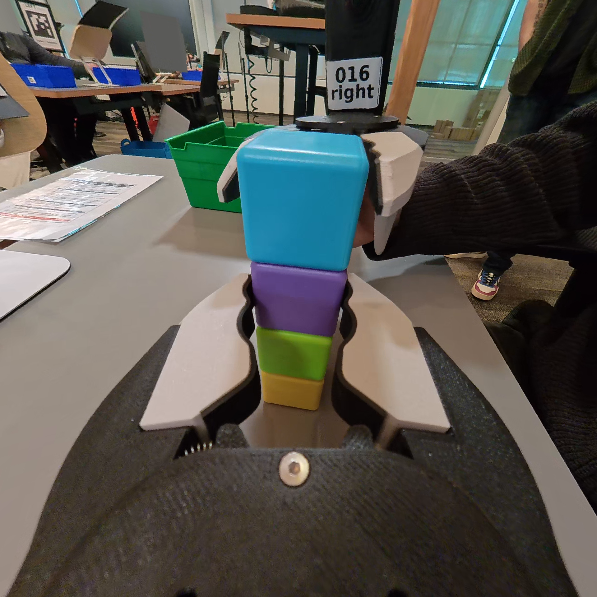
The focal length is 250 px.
Please estimate how far the printed sheet near (x=71, y=203) lies from the surface at (x=472, y=41).
A: 22.967 m B: 6.469 m C: 12.189 m D: 43.276 m
B: 6.469 m
Is the green bin near (x=200, y=168) nearer to the point the photo was taken from than the surface at (x=1, y=446)?
A: Yes B: No
B: No
I'd like the distance from the camera to the grey table near (x=129, y=323).
A: 0.356 m B: 0.240 m
B: 0.240 m
Please tell me the depth of the printed sheet near (x=71, y=203) as seen from the camera.
A: 0.732 m B: 0.425 m
B: 0.425 m
Could you tell me how far apart the grey table near (x=129, y=323) and the green bin near (x=200, y=168) really are?
A: 1.276 m B: 0.448 m C: 0.266 m D: 0.756 m
C: 0.266 m
Depth estimate for the surface at (x=461, y=277), please.
A: 1.556 m B: 2.638 m
A: 1.556 m
